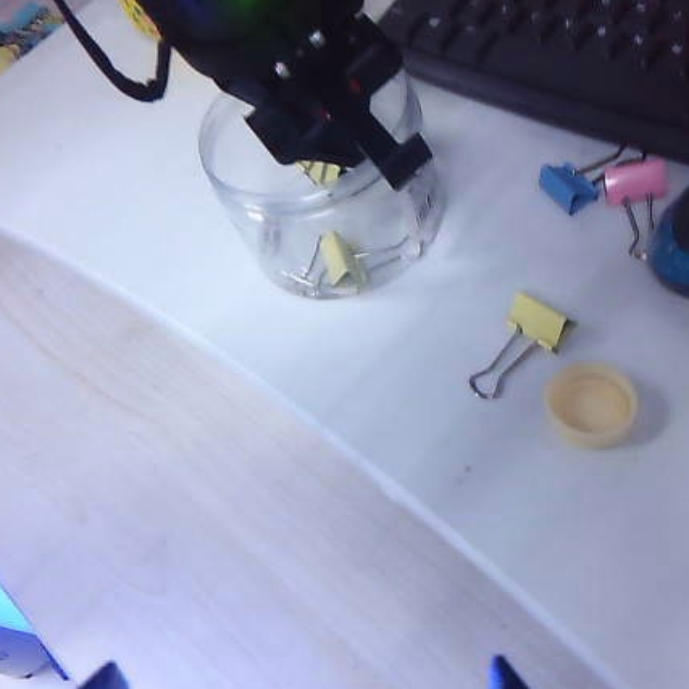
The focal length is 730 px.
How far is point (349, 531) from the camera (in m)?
0.352
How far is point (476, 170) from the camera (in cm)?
37.1
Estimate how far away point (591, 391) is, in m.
0.286
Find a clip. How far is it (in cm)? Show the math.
Location: (531, 320)
Edges: (495, 398), (547, 305)
Apparent size = √((547 - 495)² + (398 - 305)²) = 107 px
Real size ≈ 4.4 cm
Distance = focal length × real size / apparent size = 730 × 4.4 / 107 = 30.0 cm
